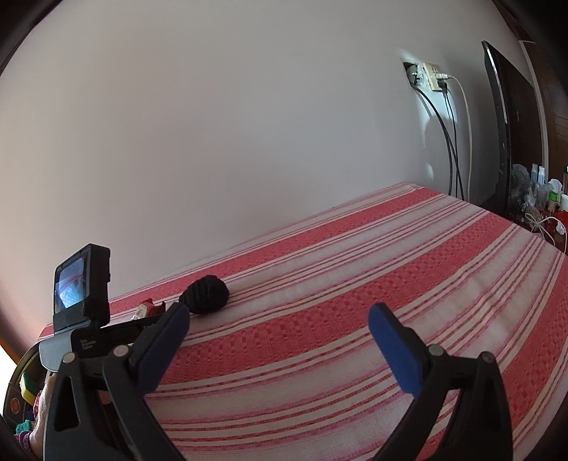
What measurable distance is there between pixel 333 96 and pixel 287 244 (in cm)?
29.8

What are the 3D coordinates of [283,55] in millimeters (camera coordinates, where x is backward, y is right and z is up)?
(-288, 12, 339)

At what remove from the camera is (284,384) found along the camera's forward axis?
0.148 m

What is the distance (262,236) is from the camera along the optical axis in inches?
15.84

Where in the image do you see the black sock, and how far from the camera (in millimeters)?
[209,289], 253 millimeters

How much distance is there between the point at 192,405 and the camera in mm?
141

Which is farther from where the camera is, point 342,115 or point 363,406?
point 342,115

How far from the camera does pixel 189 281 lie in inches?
13.39

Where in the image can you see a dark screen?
(511, 124)

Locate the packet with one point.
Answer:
(147, 307)

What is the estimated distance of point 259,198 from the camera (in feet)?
1.295

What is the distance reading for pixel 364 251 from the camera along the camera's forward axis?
26.8 centimetres

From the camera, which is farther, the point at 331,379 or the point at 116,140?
the point at 116,140

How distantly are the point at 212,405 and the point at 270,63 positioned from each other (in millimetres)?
483

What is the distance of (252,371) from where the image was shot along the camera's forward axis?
167 millimetres

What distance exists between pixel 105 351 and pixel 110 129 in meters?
0.369

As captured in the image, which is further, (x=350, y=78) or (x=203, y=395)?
(x=350, y=78)

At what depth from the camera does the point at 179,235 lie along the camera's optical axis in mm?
386

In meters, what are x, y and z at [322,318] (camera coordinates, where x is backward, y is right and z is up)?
(-0.198, 0.043, -0.074)

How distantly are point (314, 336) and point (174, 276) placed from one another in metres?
0.300
